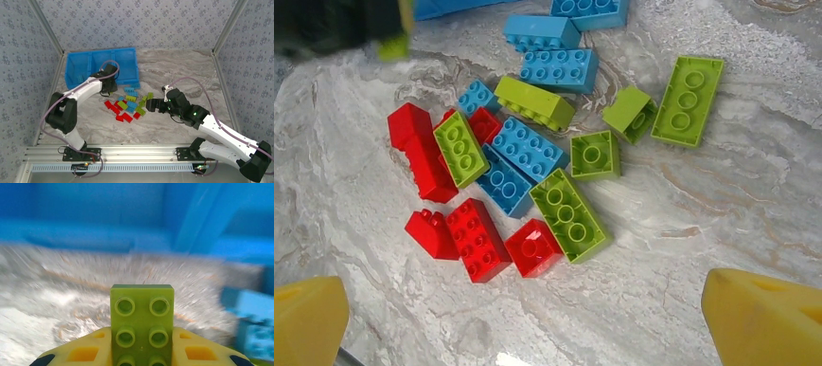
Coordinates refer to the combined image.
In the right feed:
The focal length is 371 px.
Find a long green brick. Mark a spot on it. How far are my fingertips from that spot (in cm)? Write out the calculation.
Where the fingertips would meet: at (524, 290), depth ≈ 9.3 cm
Long green brick: at (570, 215), depth ≈ 27.8 cm
Forward = object depth - fingertip depth = 27.8 - 9.3 = 18.5 cm
Right of the fingertips ≈ 3.7 cm
Down from the fingertips ≈ 1.4 cm
Total distance = √(forward² + right² + down²) = √(18.5² + 3.7² + 1.4²) = 18.9 cm
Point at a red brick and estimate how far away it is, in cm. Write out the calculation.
Pixel: (535, 249)
Edges: (521, 228), (545, 269)
Span in pixels = √((545 - 521)² + (269 - 228)²) = 48 px
Physical span ≈ 3.5 cm
Depth = focal length · physical span / span in pixels = 371 · 3.5 / 48 = 27.1 cm
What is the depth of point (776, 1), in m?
0.26
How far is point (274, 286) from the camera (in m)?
0.46
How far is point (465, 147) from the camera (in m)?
0.32
